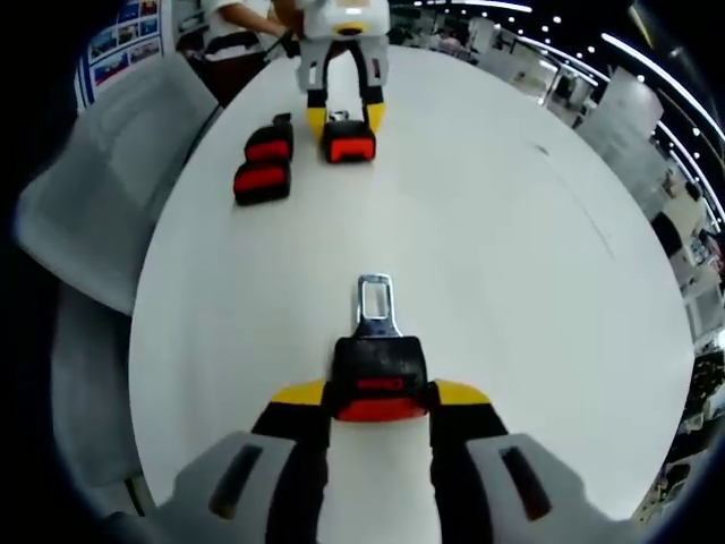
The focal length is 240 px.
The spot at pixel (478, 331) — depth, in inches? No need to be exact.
6 inches
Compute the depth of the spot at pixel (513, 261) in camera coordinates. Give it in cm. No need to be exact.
19 centimeters
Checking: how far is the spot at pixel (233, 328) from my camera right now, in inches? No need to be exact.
5 inches
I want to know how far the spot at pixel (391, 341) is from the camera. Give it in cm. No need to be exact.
13 centimeters
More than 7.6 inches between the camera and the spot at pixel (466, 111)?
yes
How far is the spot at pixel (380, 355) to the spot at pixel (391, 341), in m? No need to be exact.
0.01 meters
